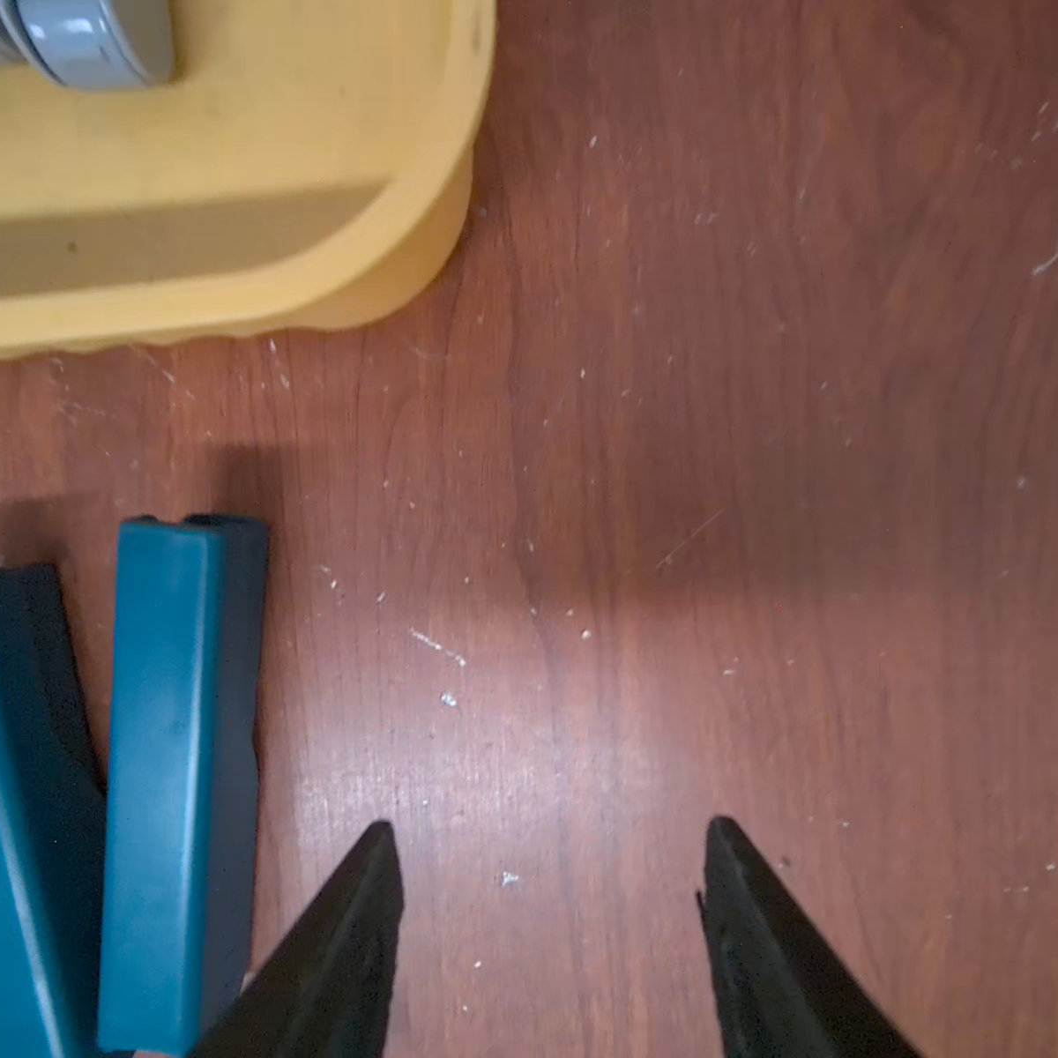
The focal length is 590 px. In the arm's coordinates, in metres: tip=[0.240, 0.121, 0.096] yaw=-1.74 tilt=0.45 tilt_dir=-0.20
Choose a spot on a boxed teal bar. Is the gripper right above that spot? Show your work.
Boxed teal bar: pixel (194, 567)
Where the gripper would land: (560, 694)
Gap right in the image ≈ -0.092 m
Gap up in the image ≈ 0.039 m
Image right, in the arm's axes = (cos(yaw), sin(yaw)) = (cos(-1.74), sin(-1.74)) = (-0.168, -0.986)
Image up, in the arm's axes = (-sin(yaw), cos(yaw)) = (0.986, -0.168)
Move = gap right · image right + gap up · image up = -0.092 · (-0.168, -0.986) + 0.039 · (0.986, -0.168) = (0.054, 0.084) m
Goal = tip + move = (0.240, 0.121) + (0.054, 0.084) = (0.294, 0.205) m
Distance to move = √(0.054² + 0.084²) = 0.100 m
Lined up (within 0.02 m)? 0.100 ≥ 0.02, so no
